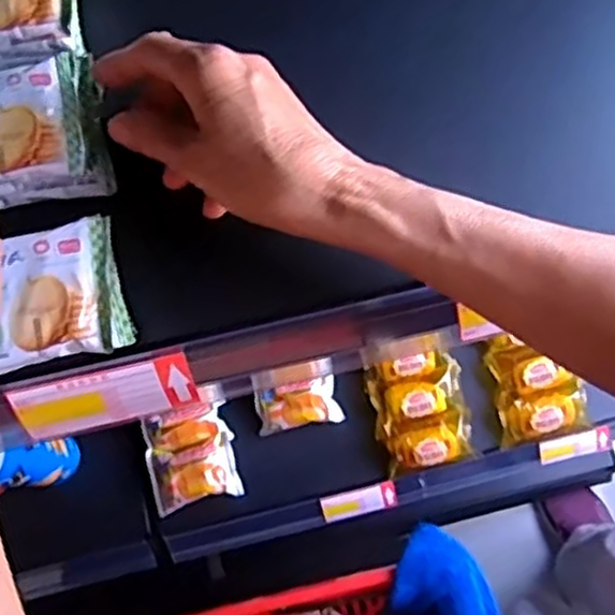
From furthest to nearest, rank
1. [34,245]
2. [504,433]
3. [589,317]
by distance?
[504,433] > [34,245] > [589,317]

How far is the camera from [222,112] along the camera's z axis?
1.157 ft

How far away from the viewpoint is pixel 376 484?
96.2 cm

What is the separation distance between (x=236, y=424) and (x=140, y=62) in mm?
633

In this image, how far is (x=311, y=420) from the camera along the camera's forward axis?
96.2 cm

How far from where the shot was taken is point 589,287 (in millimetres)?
320

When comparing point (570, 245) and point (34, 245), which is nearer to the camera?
point (570, 245)

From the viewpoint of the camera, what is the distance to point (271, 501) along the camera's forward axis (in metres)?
0.958

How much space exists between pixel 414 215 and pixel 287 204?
0.190ft

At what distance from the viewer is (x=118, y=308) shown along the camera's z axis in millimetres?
408

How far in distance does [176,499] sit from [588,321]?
724mm

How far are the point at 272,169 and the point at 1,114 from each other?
155 millimetres

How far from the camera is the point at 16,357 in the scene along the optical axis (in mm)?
389

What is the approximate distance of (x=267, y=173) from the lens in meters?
0.350

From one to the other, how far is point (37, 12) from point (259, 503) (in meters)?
0.669

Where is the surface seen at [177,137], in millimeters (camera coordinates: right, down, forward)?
(-61, -82, 380)

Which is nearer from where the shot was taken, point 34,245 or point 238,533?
point 34,245

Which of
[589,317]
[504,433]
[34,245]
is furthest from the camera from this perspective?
[504,433]

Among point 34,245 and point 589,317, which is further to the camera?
point 34,245

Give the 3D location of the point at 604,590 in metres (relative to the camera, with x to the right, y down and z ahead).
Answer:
(0.356, 0.338, 0.898)

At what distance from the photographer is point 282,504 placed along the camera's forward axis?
96.1cm

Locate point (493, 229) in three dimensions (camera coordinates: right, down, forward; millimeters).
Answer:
(82, -35, 333)

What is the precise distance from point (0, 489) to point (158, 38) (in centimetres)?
62.4
